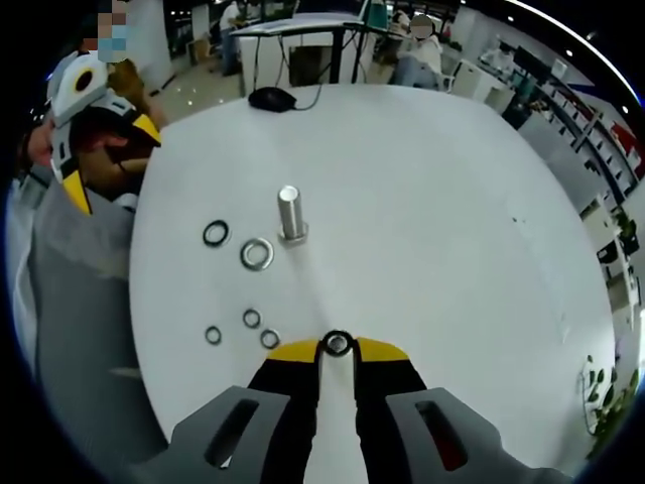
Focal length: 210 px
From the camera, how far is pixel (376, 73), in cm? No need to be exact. ~206 cm.
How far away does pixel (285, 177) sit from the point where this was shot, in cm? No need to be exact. ~26 cm.
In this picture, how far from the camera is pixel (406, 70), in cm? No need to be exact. ~130 cm.
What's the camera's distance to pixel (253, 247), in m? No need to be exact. ~0.22 m.
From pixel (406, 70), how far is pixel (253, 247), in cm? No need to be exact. ~203 cm.
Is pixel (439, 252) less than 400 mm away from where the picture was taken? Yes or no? Yes.
